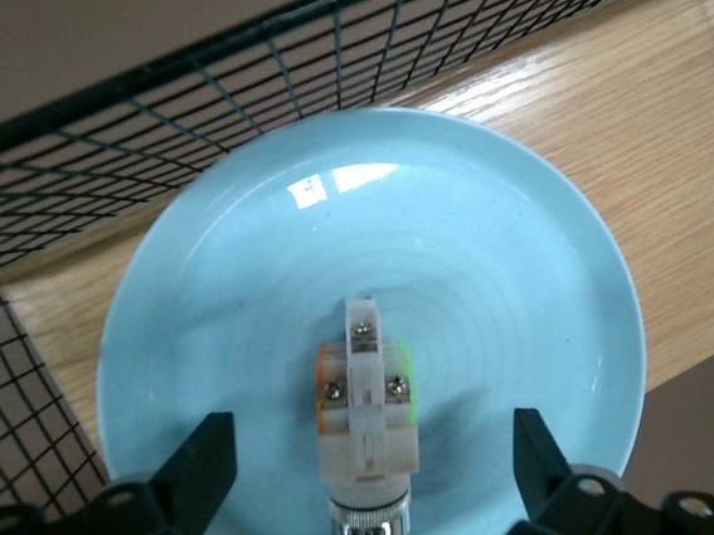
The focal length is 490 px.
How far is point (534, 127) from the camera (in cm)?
18.9
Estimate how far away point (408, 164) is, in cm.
17.5
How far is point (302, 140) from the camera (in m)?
0.161
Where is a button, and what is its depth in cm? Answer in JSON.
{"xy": [365, 404], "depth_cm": 14.4}
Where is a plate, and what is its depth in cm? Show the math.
Pixel: (227, 309)
Opposite edges: (107, 321), (641, 321)
Span in pixels = 641 − 107 = 534 px
Real span ≈ 18.3 cm
Distance from the camera = focal length × real span ÷ span in pixels = 490 × 18.3 ÷ 534 = 16.8 cm
